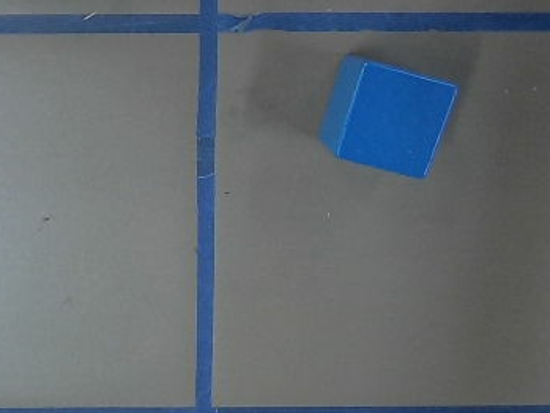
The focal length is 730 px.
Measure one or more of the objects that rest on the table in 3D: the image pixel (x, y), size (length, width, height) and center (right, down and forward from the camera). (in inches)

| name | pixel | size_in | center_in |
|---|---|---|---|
| blue cube | [393, 119] | [2.1, 1.9, 2.0] | [2.1, -1.9, 15.6] |

